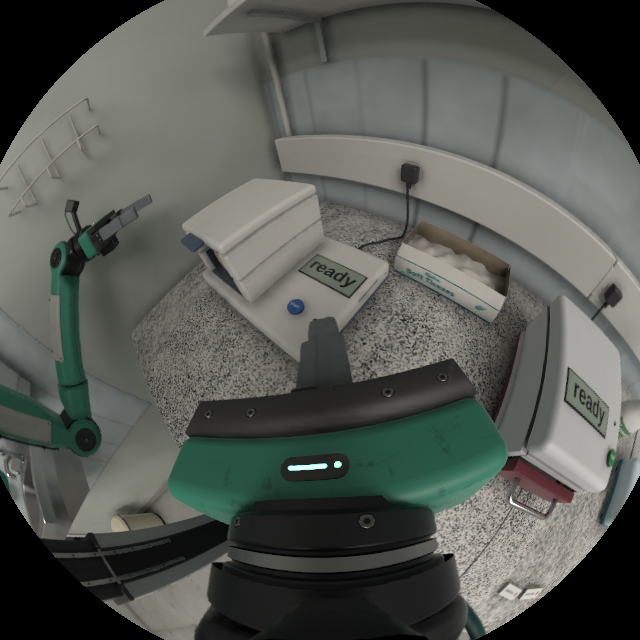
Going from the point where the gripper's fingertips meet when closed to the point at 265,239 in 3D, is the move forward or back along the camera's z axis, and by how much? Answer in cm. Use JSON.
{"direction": "forward", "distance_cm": 13.9}

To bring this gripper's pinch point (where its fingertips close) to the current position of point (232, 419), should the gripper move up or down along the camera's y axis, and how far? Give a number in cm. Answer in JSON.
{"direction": "down", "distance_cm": 3.1}

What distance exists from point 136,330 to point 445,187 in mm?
827

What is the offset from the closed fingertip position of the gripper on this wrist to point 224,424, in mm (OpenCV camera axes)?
(-39, 32, -96)

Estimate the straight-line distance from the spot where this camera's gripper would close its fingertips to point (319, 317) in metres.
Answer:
0.159

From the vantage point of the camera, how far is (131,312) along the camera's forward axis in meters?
0.456

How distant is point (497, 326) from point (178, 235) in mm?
800

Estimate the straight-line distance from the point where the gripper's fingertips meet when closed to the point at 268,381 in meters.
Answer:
0.209

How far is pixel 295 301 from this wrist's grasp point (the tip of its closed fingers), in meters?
0.181

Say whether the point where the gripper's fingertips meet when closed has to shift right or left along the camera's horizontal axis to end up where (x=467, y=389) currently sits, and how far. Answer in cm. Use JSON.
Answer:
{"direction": "right", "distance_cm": 4.6}

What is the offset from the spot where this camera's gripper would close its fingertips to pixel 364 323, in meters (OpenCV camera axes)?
(0.073, -0.001, 0.200)

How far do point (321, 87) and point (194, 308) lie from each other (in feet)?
2.074

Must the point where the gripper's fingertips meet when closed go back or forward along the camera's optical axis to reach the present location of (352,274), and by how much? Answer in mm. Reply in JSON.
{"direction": "forward", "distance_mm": 195}

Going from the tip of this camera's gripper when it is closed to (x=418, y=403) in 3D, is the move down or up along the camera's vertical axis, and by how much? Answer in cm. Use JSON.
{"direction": "down", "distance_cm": 1.9}

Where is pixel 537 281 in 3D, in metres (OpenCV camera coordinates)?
(0.505, -0.089, 0.308)

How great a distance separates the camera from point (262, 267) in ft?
1.084

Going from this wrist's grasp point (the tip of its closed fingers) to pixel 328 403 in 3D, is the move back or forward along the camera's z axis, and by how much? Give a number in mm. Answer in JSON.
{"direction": "back", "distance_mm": 95}

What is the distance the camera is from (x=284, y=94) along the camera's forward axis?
0.355 meters

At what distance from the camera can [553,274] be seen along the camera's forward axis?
262 mm

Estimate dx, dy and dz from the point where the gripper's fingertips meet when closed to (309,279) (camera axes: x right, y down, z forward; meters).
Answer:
(-0.022, -0.078, 0.205)
